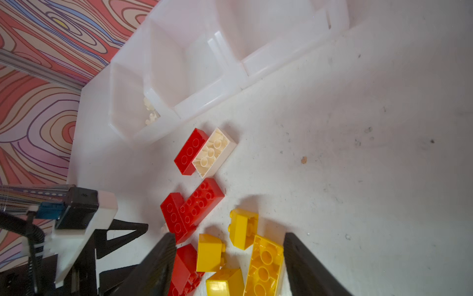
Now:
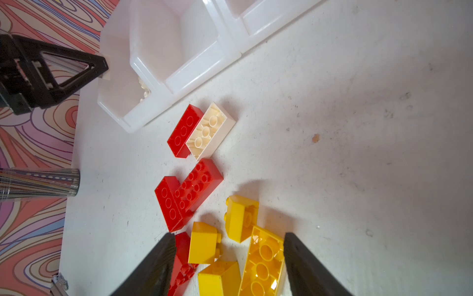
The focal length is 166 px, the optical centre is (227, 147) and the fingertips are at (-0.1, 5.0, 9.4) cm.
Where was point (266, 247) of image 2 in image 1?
[266, 252]
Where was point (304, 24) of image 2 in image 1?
[292, 67]
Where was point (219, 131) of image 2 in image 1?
[223, 152]
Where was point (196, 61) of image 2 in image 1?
[203, 93]
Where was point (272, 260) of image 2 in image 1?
[272, 264]
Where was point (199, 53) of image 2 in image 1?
[205, 87]
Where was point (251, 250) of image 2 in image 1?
[254, 256]
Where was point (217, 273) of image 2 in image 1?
[223, 279]
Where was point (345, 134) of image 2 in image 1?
[326, 157]
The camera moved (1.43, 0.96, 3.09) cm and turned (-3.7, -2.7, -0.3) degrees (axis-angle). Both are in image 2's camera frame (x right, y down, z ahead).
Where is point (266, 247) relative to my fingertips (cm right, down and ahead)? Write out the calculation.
Match in image 1: (266, 252)
Lens distortion: small
Without the rotation = (266, 252) rotated by (3.7, 2.7, 0.3) degrees = (272, 239)
Parallax in y = 239 − 247 = -8 px, too small to triangulate
Estimated depth ≈ 14.4 cm
Right of the camera ≈ 3.4 cm
Down from the camera ≈ 8.1 cm
From the fingertips = (right, down, depth) − fingertips = (3.4, 8.1, 14.4) − (-0.1, 5.0, 9.4) = (3.5, 3.1, 5.0) cm
Would closing now pinch that exact spot? no
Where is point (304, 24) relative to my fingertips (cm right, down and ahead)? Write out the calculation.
Match in image 1: (292, 67)
Lens distortion: small
Without the rotation = (292, 67) rotated by (3.7, 2.7, 0.3) degrees = (304, 52)
Parallax in y = 52 − 24 = 28 px
Pixels from centre = 52 − 147 = -95 px
Depth = (focal length × move down − pixels from centre × move ahead) ÷ parallax = (166 × 0.96 − (-95) × 3.09) ÷ 28 = (159.36 − (-293.55)) ÷ 28 = 452.91 ÷ 28 = 16.2 cm
Right of the camera ≈ 7.6 cm
Down from the camera ≈ -11.3 cm
From the fingertips = (right, down, depth) − fingertips = (7.6, -11.3, 16.2) − (-0.1, 5.0, 9.4) = (7.7, -16.3, 6.8) cm
Would closing now pinch that exact spot? no
